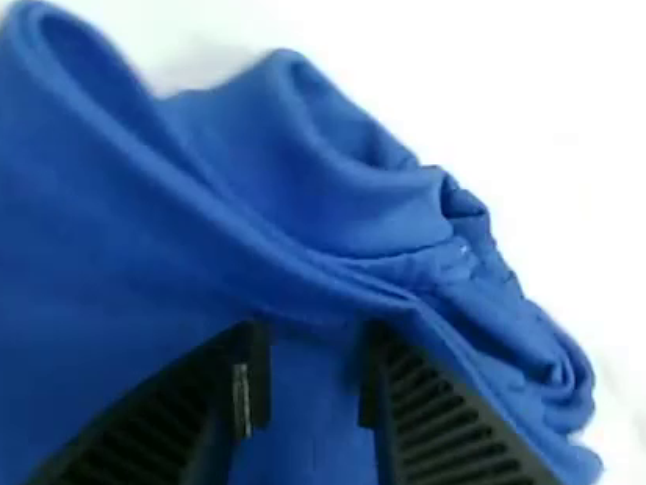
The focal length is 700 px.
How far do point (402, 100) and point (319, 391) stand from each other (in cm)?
6.0

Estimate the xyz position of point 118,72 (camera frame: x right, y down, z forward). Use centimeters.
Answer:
(-3.6, -3.0, 12.5)

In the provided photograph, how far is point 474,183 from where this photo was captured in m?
0.136

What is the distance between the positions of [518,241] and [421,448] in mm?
56

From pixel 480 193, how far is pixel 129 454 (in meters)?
0.080

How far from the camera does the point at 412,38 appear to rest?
0.129 meters

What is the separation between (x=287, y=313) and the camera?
0.137 meters

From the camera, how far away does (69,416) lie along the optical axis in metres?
0.140

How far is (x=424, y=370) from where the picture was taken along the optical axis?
11.6cm

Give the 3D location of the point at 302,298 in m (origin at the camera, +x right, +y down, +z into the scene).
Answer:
(-0.004, 0.011, 0.133)

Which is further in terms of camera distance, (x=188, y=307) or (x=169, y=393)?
(x=188, y=307)

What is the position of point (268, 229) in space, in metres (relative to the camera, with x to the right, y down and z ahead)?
(-0.010, -0.002, 0.129)

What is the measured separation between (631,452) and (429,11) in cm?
10.2

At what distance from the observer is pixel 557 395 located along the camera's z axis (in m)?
0.141

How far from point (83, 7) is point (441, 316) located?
0.087 meters

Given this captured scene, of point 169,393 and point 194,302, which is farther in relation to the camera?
point 194,302

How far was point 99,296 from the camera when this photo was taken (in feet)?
0.443

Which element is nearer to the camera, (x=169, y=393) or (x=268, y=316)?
(x=169, y=393)

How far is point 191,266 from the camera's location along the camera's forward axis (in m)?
0.132

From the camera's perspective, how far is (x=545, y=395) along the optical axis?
141mm

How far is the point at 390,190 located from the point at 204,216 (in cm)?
3.4
